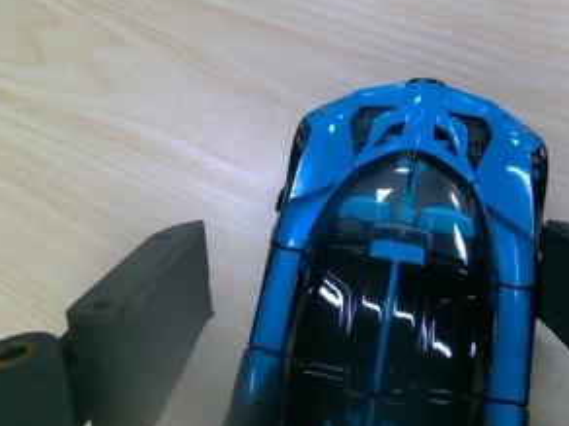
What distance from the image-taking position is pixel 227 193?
14.5cm

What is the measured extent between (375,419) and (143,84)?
0.498 ft

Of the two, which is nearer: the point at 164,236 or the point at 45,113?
the point at 164,236

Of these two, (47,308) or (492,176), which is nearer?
(492,176)

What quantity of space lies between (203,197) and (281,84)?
0.167ft

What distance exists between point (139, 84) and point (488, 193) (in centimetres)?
14.3

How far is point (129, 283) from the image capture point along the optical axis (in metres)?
0.071

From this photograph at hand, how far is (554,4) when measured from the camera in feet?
0.472

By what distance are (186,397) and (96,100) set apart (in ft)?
0.394

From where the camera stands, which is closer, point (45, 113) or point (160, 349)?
point (160, 349)

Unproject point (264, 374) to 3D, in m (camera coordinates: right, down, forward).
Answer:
(-0.004, 0.030, 0.078)

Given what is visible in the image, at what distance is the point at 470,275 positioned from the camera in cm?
7.7

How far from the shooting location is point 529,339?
0.240 ft

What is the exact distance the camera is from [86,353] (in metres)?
0.064

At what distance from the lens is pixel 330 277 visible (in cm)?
8.2

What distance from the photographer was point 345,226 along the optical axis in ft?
0.279

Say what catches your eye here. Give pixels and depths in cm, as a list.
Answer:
- car [410, 257]: 7.8 cm

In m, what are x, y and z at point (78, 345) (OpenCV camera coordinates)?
(-0.029, 0.019, 0.064)
